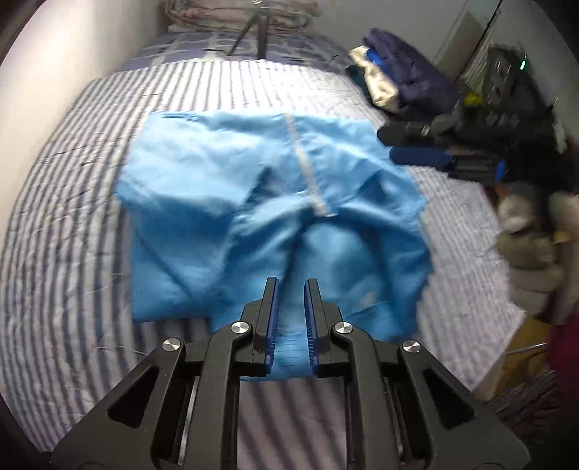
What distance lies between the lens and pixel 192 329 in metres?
0.147

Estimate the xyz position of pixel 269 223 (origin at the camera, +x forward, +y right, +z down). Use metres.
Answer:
(0.170, -0.016, -0.006)

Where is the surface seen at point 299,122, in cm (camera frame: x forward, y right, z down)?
(25.6, 1.1, -13.7)

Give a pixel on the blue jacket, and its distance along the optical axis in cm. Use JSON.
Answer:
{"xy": [253, 188], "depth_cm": 18.8}

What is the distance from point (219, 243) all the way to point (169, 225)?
4.0 cm

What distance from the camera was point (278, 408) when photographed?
0.433ft

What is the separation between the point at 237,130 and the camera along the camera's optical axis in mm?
238

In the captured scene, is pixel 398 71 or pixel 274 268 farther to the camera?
pixel 398 71

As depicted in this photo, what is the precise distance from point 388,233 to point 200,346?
189 mm

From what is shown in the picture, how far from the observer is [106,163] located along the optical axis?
0.192m

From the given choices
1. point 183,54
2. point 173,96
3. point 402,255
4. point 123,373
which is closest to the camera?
point 123,373

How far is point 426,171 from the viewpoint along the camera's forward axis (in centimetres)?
35.0

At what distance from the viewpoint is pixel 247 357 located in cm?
6.7

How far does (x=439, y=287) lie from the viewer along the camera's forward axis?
22.7cm

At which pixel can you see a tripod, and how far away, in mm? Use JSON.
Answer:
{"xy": [262, 41], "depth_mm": 420}

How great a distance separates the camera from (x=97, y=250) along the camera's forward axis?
0.487ft

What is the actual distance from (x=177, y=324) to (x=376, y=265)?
17.8 cm

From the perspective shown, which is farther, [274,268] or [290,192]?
[290,192]

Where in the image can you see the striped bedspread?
(72, 216)

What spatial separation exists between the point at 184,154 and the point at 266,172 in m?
0.083
